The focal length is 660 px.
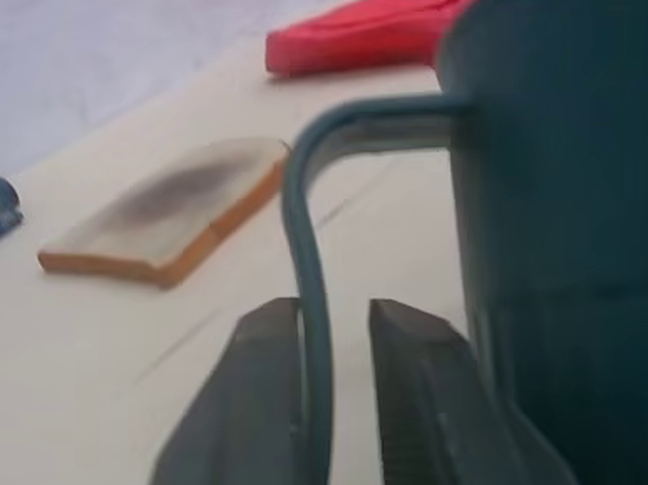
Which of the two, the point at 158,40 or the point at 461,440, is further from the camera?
the point at 158,40

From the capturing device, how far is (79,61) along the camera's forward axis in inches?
25.57

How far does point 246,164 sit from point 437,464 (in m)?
0.34

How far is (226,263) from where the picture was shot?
1.042 ft

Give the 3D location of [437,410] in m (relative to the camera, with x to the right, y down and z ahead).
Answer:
(0.012, 0.017, 0.067)

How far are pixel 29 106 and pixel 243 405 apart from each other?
62.9cm

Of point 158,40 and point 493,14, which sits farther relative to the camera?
point 158,40

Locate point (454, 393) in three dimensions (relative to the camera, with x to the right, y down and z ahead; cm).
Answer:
(1.4, 1.6, 6.9)

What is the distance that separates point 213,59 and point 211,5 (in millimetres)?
59

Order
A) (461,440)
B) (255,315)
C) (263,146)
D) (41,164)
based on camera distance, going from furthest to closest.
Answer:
1. (41,164)
2. (263,146)
3. (255,315)
4. (461,440)

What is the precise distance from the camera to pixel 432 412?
0.07 metres

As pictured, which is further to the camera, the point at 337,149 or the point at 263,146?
the point at 263,146

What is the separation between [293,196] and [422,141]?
0.02 metres

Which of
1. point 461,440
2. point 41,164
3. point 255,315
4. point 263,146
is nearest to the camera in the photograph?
point 461,440

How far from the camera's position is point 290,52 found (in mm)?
599

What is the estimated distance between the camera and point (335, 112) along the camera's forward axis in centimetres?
9.4

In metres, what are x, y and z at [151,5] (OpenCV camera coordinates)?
(-0.183, -0.251, 0.702)

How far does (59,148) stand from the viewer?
641 mm

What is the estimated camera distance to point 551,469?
63 millimetres

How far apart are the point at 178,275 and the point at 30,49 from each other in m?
0.41

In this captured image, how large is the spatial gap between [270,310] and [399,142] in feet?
0.11

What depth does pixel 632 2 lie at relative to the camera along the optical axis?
7.7cm

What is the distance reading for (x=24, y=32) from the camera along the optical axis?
1.993 ft
